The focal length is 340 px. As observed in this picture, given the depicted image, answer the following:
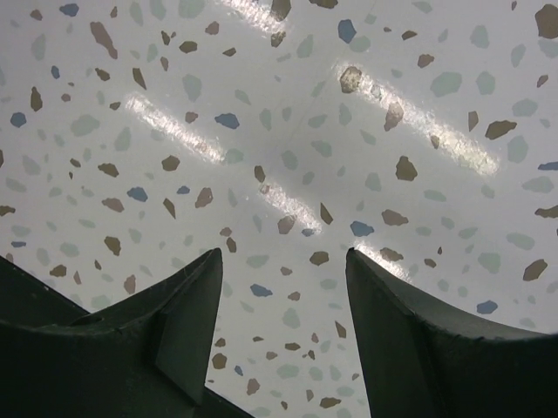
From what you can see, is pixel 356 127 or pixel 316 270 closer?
pixel 356 127

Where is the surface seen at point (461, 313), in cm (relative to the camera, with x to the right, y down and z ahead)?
(4.1, 2.3, 7.9)

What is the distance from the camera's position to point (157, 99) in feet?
0.885

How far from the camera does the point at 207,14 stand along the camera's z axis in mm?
248

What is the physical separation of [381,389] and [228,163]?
214 mm

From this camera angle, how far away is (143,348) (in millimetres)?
67

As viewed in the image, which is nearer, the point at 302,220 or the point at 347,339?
the point at 302,220

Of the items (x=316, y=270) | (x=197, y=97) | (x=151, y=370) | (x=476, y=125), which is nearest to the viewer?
(x=151, y=370)

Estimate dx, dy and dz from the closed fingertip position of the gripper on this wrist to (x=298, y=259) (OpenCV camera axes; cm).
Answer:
(1.2, 2.0, 13.9)

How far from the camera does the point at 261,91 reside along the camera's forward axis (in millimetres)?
257

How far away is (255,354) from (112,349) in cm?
28.6

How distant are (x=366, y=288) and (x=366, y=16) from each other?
205 mm

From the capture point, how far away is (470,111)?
0.787 feet

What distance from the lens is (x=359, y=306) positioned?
0.395ft

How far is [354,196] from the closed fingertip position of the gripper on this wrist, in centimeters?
13.4

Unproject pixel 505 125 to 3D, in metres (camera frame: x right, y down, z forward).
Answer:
(0.155, -0.063, 0.239)

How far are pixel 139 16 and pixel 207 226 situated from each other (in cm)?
16.9

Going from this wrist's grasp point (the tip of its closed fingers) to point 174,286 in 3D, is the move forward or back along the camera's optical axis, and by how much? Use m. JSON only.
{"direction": "back", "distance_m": 0.052}

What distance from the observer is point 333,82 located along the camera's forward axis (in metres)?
0.248

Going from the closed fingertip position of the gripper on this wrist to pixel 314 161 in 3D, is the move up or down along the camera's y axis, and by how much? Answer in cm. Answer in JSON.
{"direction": "up", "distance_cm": 5.9}

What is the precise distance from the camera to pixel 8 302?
341mm

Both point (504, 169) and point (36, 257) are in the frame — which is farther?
point (36, 257)

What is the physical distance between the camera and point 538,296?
0.877 feet

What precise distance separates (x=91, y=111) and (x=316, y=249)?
0.716 ft

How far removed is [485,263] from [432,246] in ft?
0.142

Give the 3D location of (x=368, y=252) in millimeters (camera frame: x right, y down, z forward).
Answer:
(67, 31, 278)

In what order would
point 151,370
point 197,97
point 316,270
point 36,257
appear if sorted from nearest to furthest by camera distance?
point 151,370 → point 197,97 → point 316,270 → point 36,257
